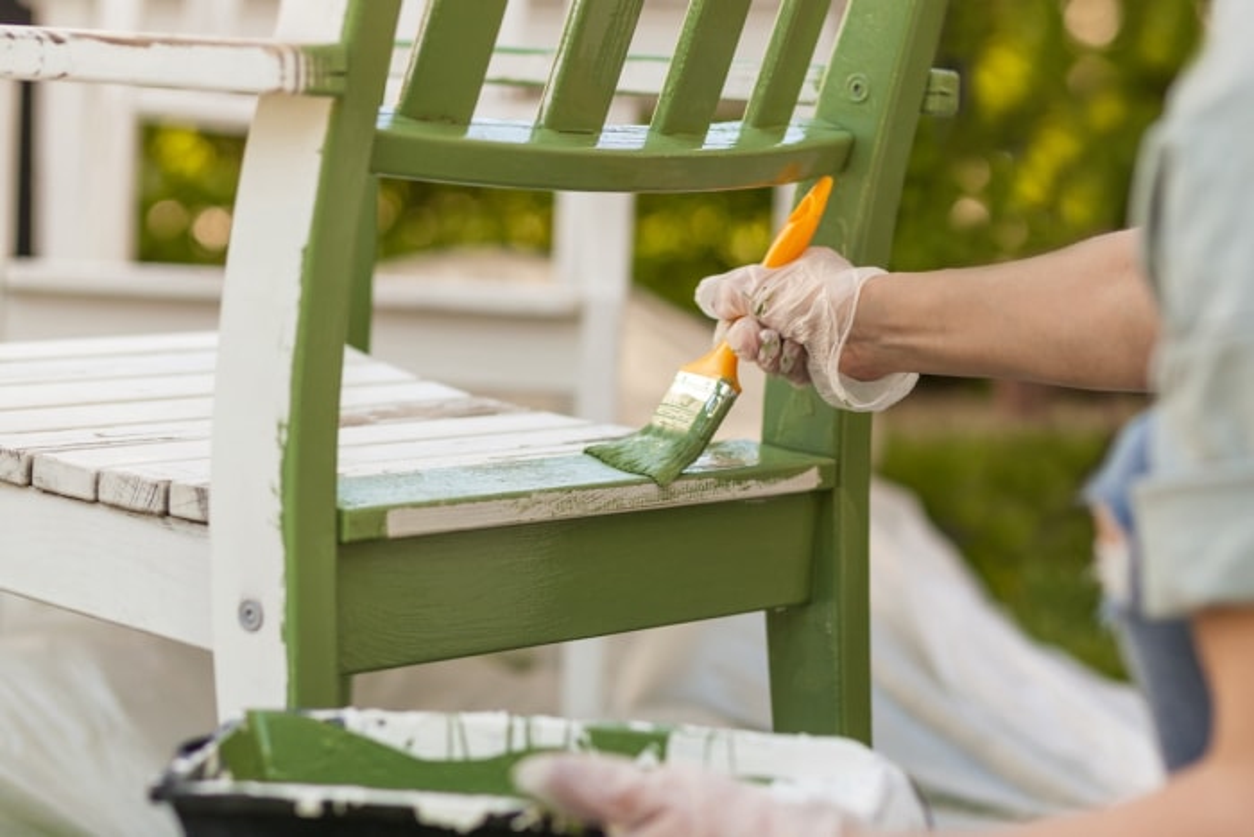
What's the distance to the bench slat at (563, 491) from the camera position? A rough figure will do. Somewhere near 227 centimetres.
